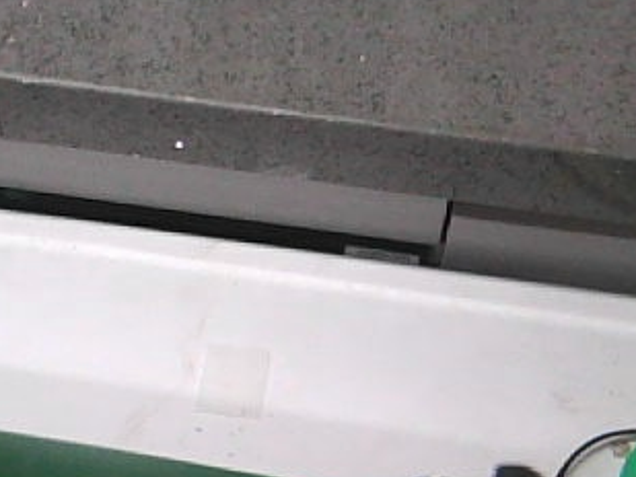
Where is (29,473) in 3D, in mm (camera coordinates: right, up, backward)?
(-102, -84, -351)

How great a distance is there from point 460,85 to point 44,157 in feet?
0.695

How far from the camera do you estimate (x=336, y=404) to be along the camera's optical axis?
46.9cm

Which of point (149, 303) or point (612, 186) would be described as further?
point (149, 303)

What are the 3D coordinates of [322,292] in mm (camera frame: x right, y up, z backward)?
(2, -28, -516)

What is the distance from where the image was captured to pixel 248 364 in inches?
18.95

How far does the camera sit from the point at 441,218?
516mm

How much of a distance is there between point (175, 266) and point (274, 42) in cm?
12.4

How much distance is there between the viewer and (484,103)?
477mm

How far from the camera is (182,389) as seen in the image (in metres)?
0.468

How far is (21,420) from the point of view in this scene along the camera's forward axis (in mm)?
448

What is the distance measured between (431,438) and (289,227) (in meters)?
0.143

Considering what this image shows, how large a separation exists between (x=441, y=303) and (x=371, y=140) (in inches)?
3.93

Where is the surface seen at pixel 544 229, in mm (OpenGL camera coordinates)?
(112, 4, -517)

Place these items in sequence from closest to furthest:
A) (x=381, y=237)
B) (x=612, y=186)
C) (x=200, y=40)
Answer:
(x=612, y=186) < (x=200, y=40) < (x=381, y=237)

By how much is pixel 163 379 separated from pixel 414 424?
0.118m

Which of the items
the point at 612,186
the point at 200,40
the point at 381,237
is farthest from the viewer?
the point at 381,237

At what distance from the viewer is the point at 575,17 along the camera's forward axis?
53.1 centimetres

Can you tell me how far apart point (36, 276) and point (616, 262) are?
29.4 cm

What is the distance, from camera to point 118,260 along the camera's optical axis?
52.1cm

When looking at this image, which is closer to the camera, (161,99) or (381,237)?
(161,99)

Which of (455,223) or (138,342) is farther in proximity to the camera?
(455,223)

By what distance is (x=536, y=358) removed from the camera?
496mm
